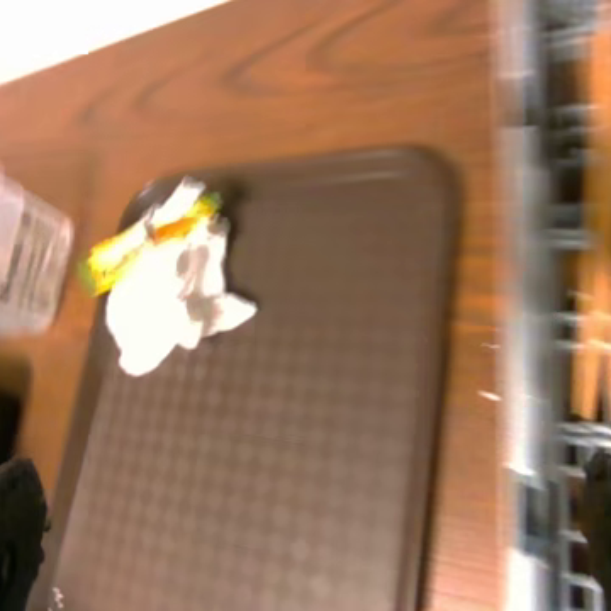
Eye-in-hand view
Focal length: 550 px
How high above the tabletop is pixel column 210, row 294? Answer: 17 mm
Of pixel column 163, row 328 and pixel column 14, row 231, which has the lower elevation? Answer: pixel column 163, row 328
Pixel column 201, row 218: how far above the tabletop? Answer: 36 mm
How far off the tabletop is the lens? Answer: 338 mm
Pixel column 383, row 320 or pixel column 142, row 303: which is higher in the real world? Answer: pixel column 142, row 303
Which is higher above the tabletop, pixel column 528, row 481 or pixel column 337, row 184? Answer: pixel column 528, row 481
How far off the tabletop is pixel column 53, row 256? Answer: 19 mm
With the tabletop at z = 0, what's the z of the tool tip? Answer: 248 mm
